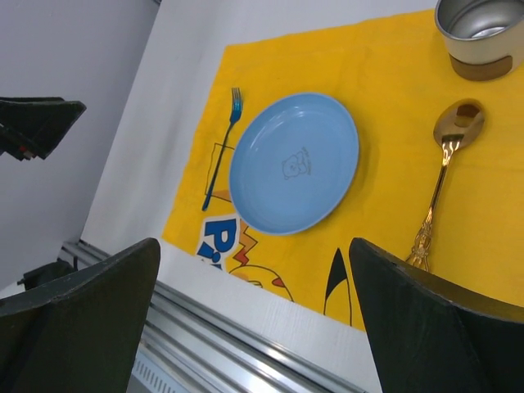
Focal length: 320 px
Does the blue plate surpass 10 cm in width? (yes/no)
yes
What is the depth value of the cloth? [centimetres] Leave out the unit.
39.9
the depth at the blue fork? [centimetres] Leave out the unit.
54.9
